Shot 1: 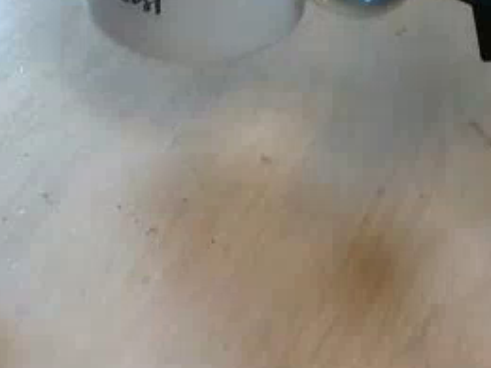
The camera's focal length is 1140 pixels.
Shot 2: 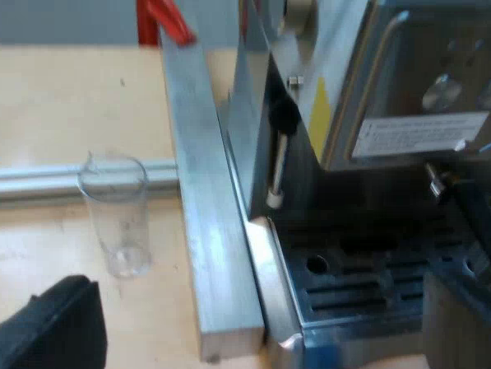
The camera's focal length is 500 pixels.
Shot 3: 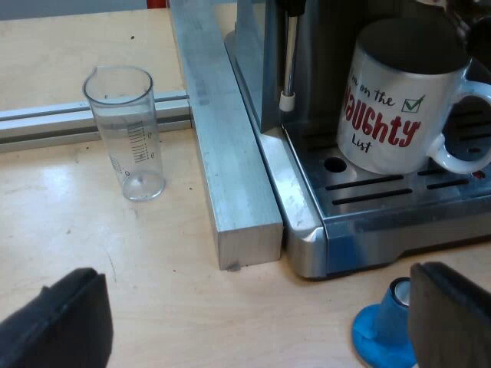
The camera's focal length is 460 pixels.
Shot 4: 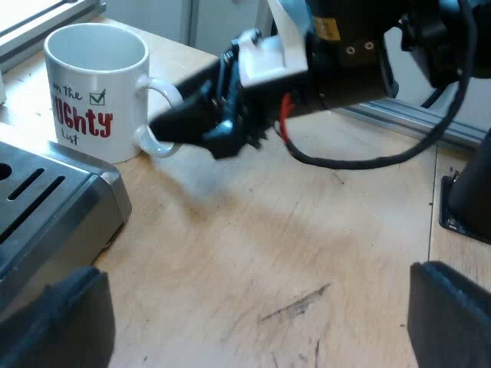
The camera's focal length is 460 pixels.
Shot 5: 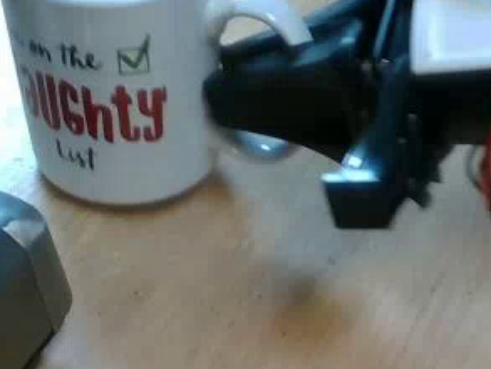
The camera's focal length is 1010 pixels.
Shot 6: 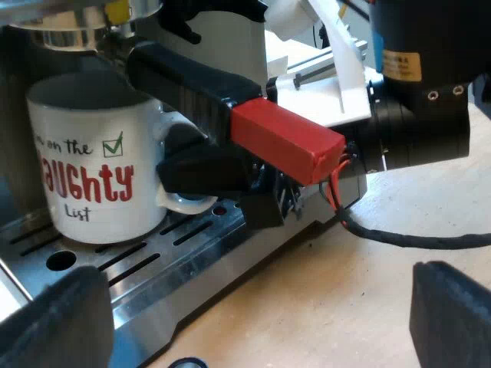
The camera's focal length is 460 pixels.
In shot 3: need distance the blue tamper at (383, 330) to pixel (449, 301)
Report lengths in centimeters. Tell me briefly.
Close to 23.1 centimeters.

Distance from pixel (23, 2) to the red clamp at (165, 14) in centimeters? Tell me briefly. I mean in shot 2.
Around 32.9 centimeters, point to point.

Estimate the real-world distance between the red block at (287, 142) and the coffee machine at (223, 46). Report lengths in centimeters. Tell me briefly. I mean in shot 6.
Estimated: 24.1 centimeters.

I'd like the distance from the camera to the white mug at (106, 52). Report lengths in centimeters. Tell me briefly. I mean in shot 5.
37.1 centimeters from the camera.

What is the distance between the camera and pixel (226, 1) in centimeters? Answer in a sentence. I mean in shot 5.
I'd estimate 38.7 centimeters.

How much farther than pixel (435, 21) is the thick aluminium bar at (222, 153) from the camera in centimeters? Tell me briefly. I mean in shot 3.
6.2 centimeters farther.

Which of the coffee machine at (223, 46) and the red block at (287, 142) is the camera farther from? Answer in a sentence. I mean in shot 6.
The farther one is the coffee machine.

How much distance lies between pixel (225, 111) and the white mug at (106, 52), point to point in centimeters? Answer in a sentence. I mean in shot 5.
The distance is about 5.2 centimeters.

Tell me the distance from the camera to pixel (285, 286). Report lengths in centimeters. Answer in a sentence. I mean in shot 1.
Its depth is about 38.5 centimeters.

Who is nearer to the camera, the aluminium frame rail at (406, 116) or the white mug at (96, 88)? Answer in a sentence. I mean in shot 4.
The white mug is the nearer one.

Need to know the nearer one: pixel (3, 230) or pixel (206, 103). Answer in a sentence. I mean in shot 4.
Pixel (3, 230) is in front.

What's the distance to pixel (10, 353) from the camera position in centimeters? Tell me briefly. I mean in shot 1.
34.6 centimeters, roughly.

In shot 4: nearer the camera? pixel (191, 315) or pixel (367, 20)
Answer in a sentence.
Pixel (367, 20) sits closer.

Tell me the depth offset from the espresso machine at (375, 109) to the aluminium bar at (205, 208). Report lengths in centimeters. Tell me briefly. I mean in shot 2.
Looks like 22.7 centimeters.

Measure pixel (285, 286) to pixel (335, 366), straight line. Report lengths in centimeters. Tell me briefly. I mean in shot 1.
Best guess: 3.5 centimeters.

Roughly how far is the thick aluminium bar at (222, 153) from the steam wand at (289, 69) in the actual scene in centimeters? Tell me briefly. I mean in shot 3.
approx 8.9 centimeters

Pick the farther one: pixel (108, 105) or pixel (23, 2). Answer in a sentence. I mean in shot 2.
Pixel (23, 2) is more distant.

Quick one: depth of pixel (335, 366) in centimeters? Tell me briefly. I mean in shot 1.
36.3 centimeters, roughly.

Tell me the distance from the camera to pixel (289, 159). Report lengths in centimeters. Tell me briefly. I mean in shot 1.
43.0 centimeters.

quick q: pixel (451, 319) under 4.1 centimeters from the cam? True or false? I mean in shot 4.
false

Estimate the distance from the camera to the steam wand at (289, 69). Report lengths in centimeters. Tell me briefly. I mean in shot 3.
Around 36.4 centimeters.

